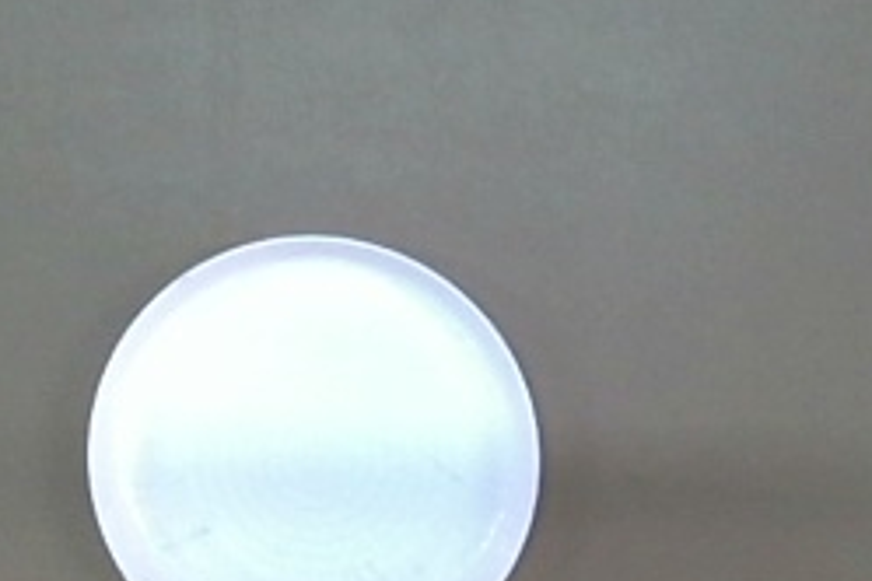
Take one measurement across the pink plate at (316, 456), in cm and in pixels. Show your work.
Real span ~ 18.7 cm
Edge pixels: (89, 458), (541, 458)
Apparent span = 541 - 89 = 452 px
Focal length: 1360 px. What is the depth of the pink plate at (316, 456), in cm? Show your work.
Distance from the camera = focal length * real span / apparent span = 1360 * 18.7 / 452 = 56.3 cm
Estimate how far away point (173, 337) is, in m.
0.559
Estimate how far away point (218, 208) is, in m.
0.559
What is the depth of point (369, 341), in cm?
56.0
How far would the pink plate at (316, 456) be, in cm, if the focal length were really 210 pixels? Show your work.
Distance from the camera = focal length * real span / apparent span = 210 * 18.7 / 452 = 8.7 cm
